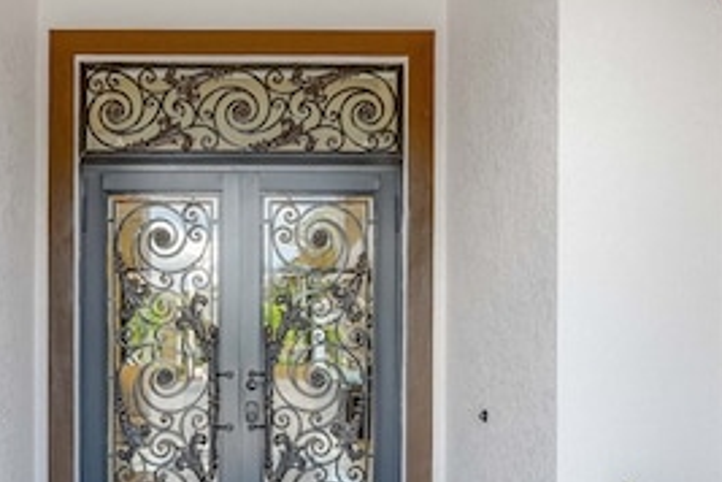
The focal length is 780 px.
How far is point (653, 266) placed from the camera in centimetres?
271

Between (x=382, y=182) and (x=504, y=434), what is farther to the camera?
(x=382, y=182)

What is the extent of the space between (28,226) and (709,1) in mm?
2915

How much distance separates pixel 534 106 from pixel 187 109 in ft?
5.99

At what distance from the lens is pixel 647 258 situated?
8.90 feet

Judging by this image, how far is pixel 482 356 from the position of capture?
338 centimetres

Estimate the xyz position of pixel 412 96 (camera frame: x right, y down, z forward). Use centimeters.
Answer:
(23, -70, 410)

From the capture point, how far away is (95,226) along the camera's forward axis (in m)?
3.86

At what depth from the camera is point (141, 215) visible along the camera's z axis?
391cm

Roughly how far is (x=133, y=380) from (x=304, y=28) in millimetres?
1973

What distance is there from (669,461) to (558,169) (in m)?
1.02

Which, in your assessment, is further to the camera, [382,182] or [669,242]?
[382,182]

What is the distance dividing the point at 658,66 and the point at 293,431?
230 cm

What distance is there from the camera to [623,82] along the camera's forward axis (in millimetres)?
2751

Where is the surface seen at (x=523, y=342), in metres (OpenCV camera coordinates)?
(0.57, 0.38, 2.91)

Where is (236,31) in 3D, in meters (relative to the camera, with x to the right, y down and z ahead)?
(-0.65, -1.03, 4.00)

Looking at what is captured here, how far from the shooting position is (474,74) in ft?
11.9

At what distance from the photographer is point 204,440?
384cm

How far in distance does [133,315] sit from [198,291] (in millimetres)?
355

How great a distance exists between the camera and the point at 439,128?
410 centimetres
